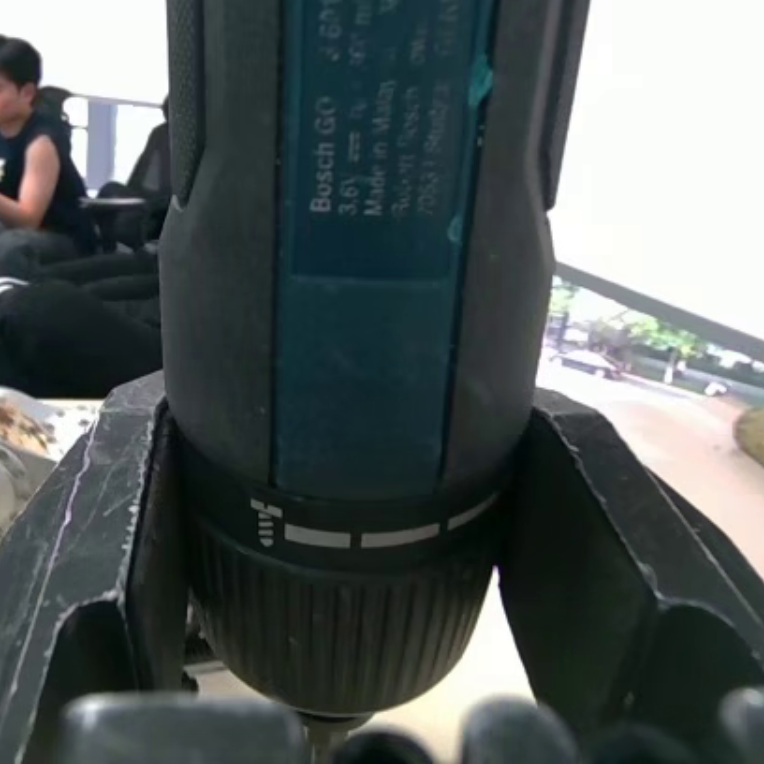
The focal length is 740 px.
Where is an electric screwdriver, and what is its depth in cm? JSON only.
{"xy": [371, 81], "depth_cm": 5.7}
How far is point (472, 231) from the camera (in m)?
0.061
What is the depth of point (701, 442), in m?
0.659
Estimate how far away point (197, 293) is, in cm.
6.7
